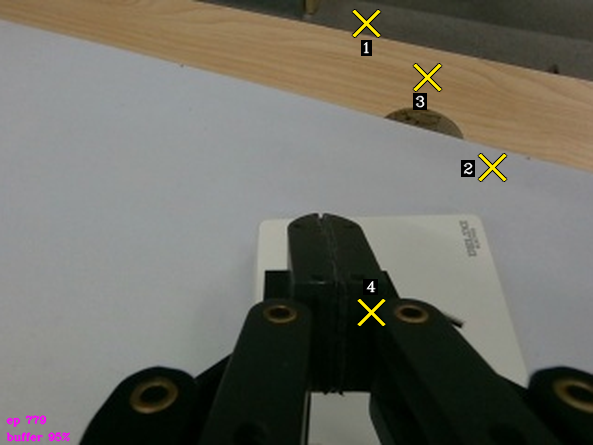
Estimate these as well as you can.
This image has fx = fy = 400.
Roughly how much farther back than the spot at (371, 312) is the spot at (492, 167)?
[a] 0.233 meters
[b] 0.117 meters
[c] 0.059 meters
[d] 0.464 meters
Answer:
b
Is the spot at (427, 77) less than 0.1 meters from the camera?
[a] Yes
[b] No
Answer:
b
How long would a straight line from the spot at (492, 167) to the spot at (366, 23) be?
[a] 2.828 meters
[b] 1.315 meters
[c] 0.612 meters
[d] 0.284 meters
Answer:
b
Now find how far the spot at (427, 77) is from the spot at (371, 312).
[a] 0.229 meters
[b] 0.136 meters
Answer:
a
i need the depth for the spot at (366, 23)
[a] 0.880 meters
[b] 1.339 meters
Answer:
b
